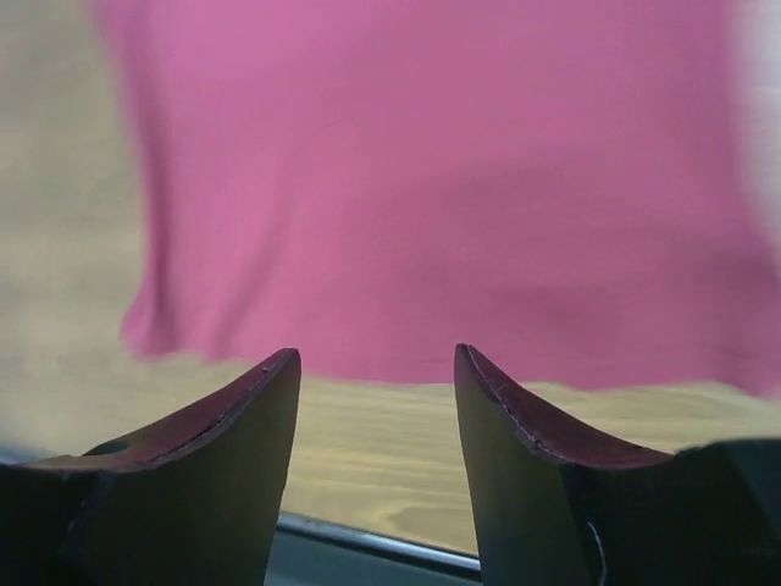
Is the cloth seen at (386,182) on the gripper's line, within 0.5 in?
no

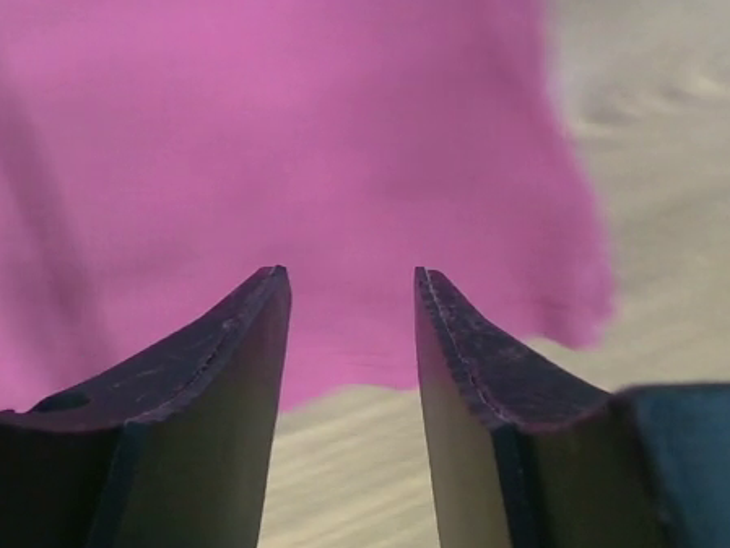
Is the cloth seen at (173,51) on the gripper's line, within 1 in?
no

